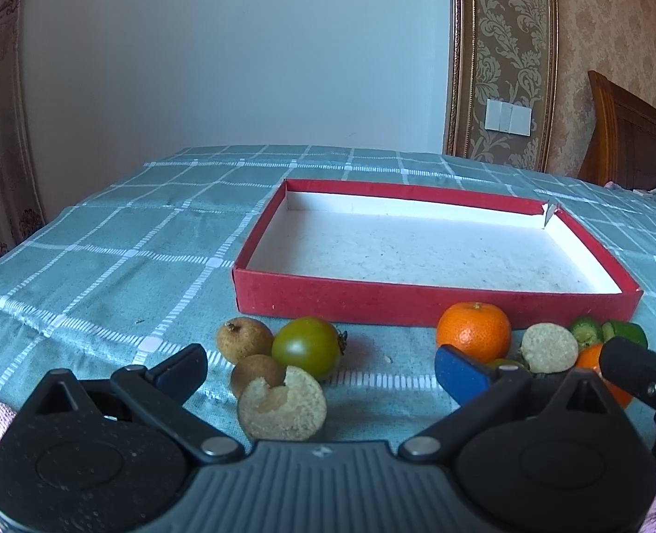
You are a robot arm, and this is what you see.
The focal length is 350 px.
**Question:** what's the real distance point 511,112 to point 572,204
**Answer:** Roughly 50.7 cm in a straight line.

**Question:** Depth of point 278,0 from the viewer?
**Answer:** I'd estimate 67.0 cm.

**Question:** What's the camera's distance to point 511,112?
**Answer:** Looks like 82.2 cm.

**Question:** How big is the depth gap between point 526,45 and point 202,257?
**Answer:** The gap is 44.4 cm.

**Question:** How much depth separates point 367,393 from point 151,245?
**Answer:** 13.1 cm, approximately.

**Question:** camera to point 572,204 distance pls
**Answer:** Around 46.4 cm.

